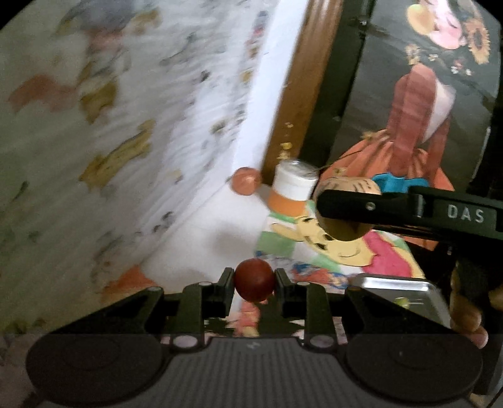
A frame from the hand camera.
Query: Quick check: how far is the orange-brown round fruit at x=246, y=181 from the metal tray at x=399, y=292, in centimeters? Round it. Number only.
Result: 37
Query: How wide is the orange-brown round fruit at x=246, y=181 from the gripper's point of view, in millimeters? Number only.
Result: 66
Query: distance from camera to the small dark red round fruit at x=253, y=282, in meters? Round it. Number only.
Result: 0.14
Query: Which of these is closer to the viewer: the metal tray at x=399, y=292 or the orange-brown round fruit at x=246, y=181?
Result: metal tray
